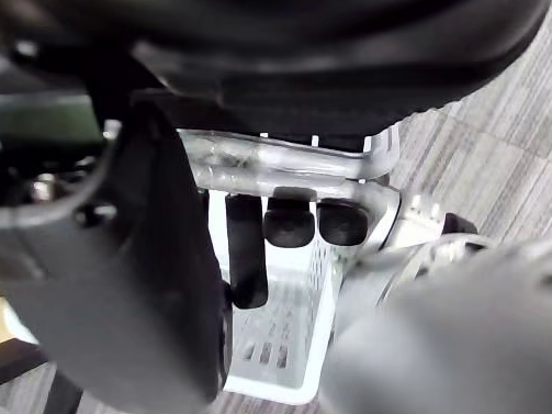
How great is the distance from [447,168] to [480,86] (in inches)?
23.87

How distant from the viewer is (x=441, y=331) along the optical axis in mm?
109

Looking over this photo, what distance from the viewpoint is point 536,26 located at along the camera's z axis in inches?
2.23

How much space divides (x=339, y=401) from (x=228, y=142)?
0.349ft

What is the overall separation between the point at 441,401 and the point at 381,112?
0.088 metres

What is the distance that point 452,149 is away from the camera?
0.589 m

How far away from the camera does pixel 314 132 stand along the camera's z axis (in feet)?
0.241

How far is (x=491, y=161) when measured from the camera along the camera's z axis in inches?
22.60

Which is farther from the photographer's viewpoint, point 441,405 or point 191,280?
point 441,405

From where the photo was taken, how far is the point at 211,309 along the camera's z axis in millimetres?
71

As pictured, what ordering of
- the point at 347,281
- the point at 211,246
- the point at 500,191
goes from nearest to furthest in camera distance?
the point at 211,246 → the point at 347,281 → the point at 500,191

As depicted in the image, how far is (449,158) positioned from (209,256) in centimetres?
62.8

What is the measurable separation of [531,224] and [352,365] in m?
0.619

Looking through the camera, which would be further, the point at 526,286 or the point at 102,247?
the point at 526,286

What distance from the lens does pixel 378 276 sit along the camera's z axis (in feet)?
0.457

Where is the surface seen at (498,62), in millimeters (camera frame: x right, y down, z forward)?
(41, -27, 58)

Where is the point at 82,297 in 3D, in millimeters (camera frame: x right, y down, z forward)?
(-28, 13, 51)

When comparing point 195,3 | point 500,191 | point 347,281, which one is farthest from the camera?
point 500,191

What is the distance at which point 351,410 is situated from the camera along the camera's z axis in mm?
123

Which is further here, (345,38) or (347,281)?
(347,281)

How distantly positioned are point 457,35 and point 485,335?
89mm

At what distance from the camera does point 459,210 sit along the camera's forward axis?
603 millimetres

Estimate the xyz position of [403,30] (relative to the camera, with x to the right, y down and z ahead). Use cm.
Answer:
(1.9, -2.6, 4.7)
